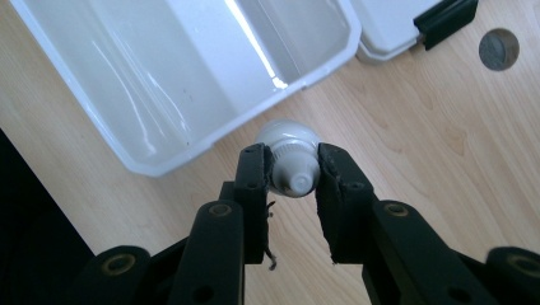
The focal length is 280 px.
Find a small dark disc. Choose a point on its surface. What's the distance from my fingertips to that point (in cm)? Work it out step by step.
Where the fingertips would meet: at (291, 168), depth ≈ 11.2 cm
Small dark disc: at (498, 48), depth ≈ 31.9 cm
Ahead = object depth - fingertip depth = 31.9 - 11.2 = 20.7 cm
Right of the fingertips ≈ 25.7 cm
Down from the fingertips ≈ -12.7 cm
Straight-line distance = √(ahead² + right² + down²) = √(20.7² + 25.7² + (-12.7)²) = 35.4 cm
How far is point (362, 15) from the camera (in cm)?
27.5
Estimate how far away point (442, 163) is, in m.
0.32
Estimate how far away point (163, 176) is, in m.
0.30
